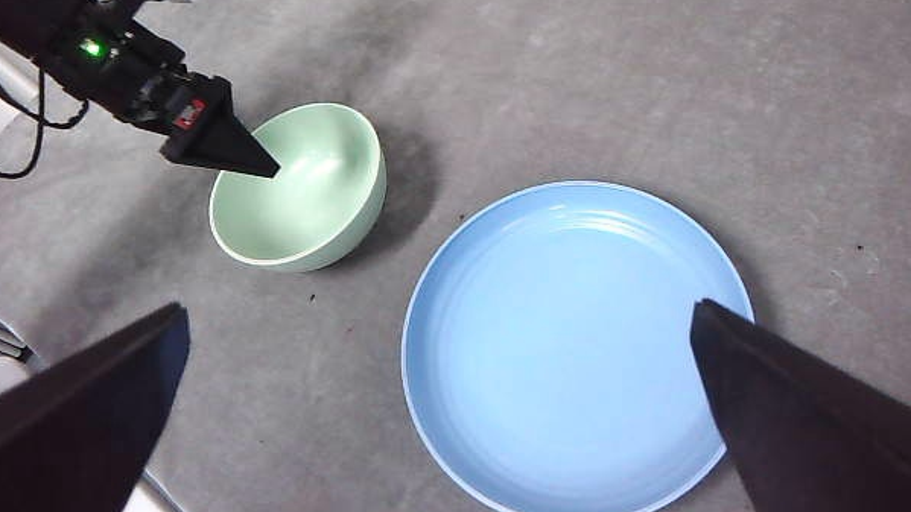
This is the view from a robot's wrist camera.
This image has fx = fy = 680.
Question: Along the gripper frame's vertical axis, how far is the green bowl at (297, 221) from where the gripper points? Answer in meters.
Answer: down: 0.161 m

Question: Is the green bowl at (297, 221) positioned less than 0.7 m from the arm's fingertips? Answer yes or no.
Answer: yes

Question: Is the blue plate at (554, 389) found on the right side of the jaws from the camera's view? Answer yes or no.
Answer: yes

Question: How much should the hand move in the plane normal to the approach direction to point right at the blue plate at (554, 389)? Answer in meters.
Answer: right: 0.065 m and down: 0.192 m

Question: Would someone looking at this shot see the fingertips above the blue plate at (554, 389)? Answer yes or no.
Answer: yes

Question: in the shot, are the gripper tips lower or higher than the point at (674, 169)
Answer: lower

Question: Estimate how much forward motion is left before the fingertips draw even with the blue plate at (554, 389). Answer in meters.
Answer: about 0.213 m

